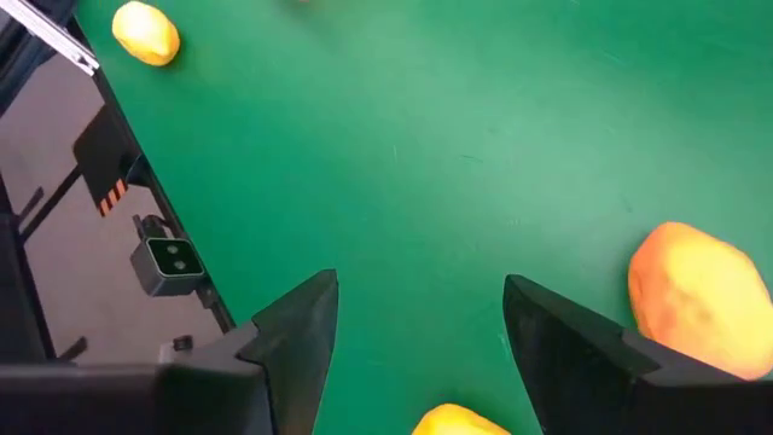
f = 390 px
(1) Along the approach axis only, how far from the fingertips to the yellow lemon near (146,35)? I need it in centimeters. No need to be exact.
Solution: approximately 33 cm
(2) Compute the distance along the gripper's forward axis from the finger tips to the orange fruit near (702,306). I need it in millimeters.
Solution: approximately 53 mm
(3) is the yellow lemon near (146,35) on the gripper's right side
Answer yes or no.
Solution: no
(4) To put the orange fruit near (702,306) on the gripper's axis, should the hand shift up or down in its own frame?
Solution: down
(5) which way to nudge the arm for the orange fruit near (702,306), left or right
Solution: right
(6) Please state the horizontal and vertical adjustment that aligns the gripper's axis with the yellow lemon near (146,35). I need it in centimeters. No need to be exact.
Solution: 25 cm left / 9 cm up
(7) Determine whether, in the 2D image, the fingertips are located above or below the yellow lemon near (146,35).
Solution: below
